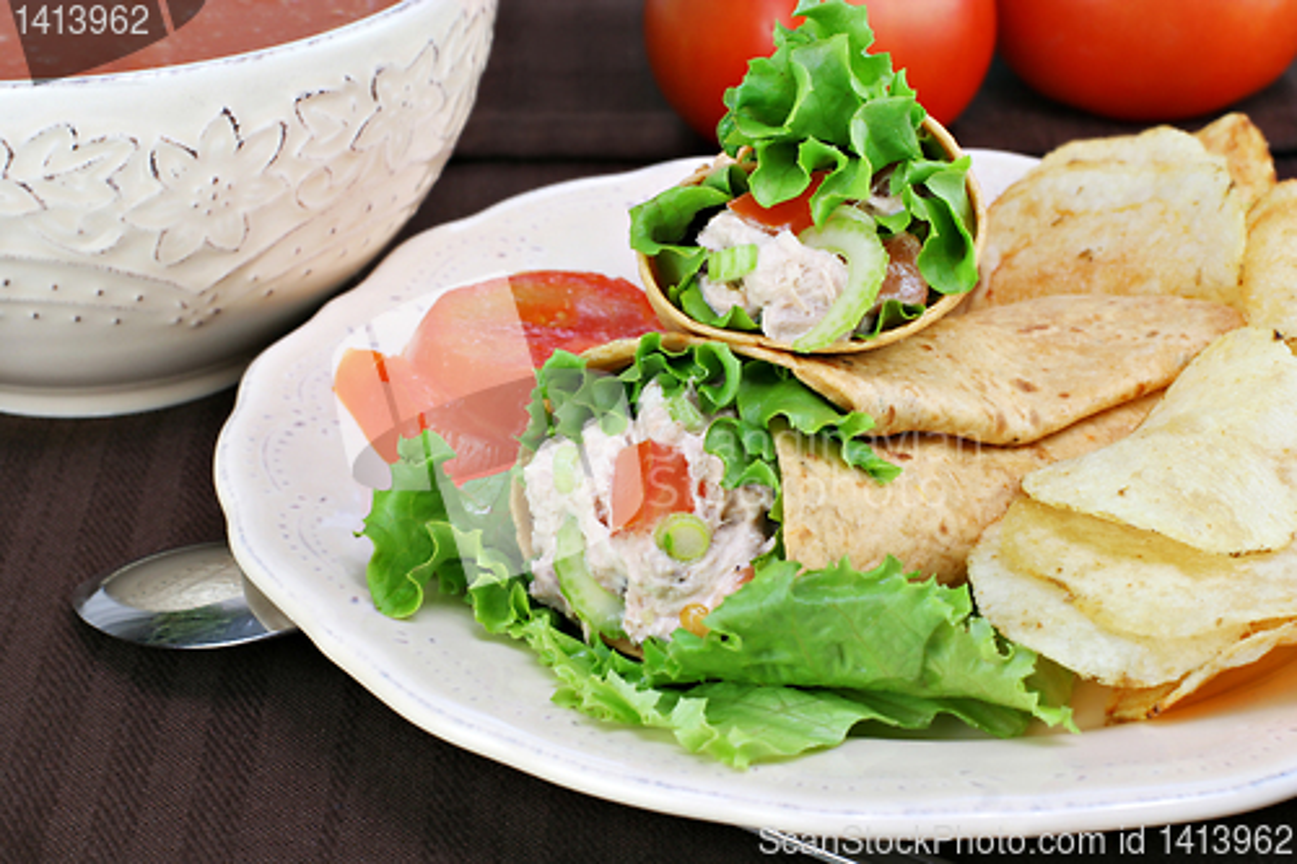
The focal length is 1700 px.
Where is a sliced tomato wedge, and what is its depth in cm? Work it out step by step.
Pixel: (522, 325)
Edge pixels: (405, 354), (644, 297)
Span in pixels = √((644 − 405)² + (354 − 297)²) = 246 px
Actual span ≈ 5.0 cm
Distance from the camera = focal length × actual span ÷ span in pixels = 1700 × 5.0 ÷ 246 = 34.6 cm
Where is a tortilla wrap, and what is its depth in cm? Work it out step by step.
Pixel: (904, 504)
Edge pixels: (514, 489), (1147, 411)
Span in pixels = √((1147 − 514)² + (489 − 411)²) = 638 px
Actual span ≈ 11.1 cm
Distance from the camera = focal length × actual span ÷ span in pixels = 1700 × 11.1 ÷ 638 = 29.6 cm
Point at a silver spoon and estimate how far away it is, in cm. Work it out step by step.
Pixel: (180, 600)
Edge pixels: (73, 595), (286, 616)
Span in pixels = √((286 − 73)² + (616 − 595)²) = 214 px
Actual span ≈ 3.8 cm
Distance from the camera = focal length × actual span ÷ span in pixels = 1700 × 3.8 ÷ 214 = 30.2 cm
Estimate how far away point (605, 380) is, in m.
0.306
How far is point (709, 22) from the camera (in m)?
0.420
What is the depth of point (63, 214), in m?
0.307
